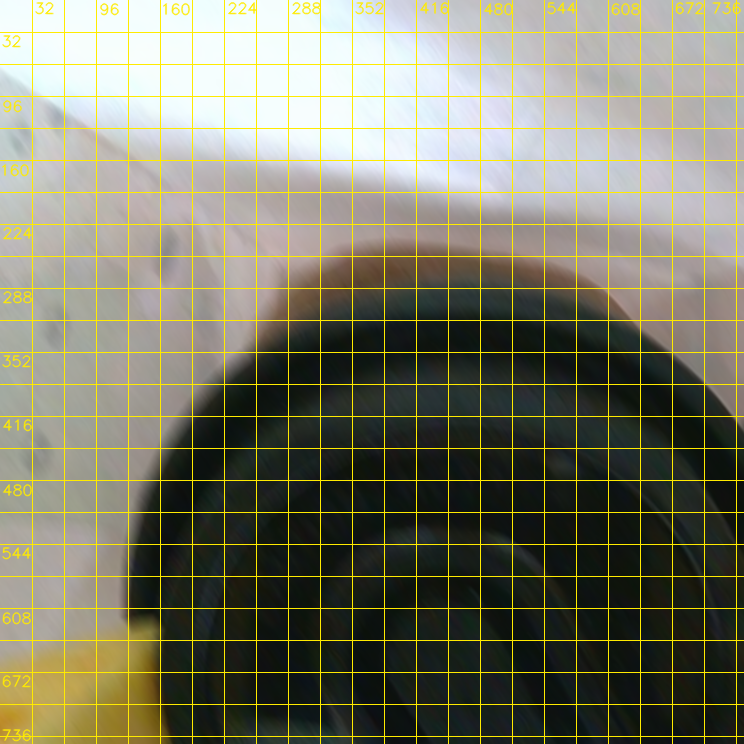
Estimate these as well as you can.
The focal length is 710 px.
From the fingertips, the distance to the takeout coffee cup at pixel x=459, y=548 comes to 2.8 centimetres.
